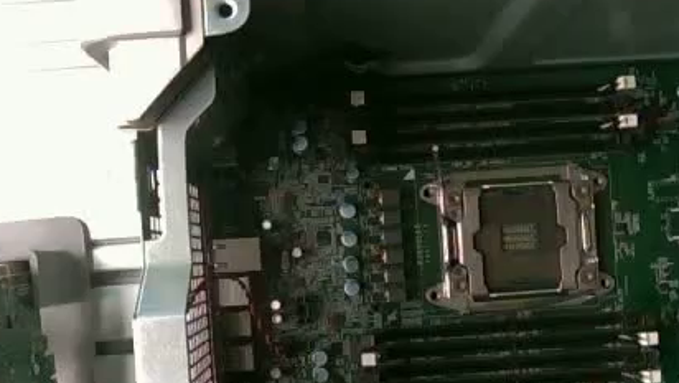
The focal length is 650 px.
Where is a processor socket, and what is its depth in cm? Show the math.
Location: (518, 236)
Edge pixels: (441, 243), (596, 231)
Size in pixels = √((596 - 441)² + (243 - 231)²) = 155 px
Physical size ≈ 8.5 cm
Depth = focal length · physical size / size in pixels = 650 · 8.5 / 155 = 35.6 cm
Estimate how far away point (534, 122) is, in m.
0.355
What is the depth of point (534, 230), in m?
0.353
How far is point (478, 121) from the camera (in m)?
0.355
